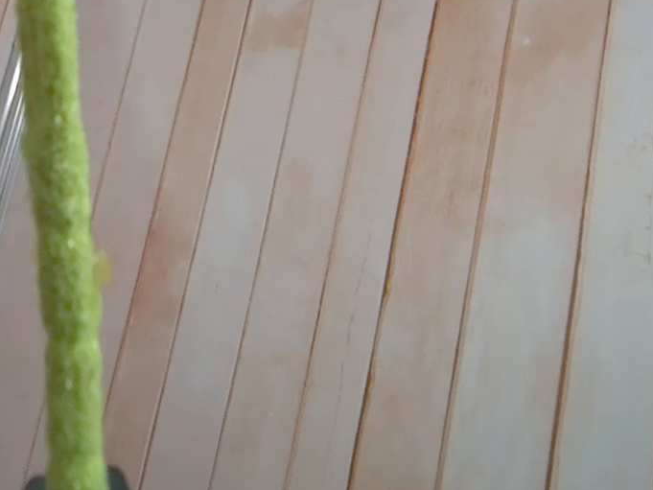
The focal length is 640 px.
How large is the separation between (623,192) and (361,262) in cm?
21.5

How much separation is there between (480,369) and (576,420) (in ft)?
0.232

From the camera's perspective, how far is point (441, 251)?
0.685m

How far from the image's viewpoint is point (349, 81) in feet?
2.333

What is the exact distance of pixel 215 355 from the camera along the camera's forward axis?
2.251 ft

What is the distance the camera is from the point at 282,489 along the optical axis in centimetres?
66.7

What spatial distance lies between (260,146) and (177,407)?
0.267m

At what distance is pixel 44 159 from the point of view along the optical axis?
0.067 m

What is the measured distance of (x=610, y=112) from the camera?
2.257ft

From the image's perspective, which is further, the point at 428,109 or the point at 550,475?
the point at 428,109

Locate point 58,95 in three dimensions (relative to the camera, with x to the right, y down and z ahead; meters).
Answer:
(-0.028, -0.015, 0.065)

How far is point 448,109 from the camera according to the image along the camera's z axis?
700 millimetres

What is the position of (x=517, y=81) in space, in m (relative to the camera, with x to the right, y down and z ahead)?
(0.166, -0.147, 0.698)

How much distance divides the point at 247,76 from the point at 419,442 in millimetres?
364

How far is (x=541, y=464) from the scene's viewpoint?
0.657 meters

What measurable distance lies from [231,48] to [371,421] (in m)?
0.377

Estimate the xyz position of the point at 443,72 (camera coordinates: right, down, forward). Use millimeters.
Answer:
(107, -161, 706)

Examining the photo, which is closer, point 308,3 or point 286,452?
point 286,452

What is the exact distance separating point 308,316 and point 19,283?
325 millimetres

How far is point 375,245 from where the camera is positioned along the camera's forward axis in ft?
2.262

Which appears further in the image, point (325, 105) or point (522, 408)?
point (325, 105)
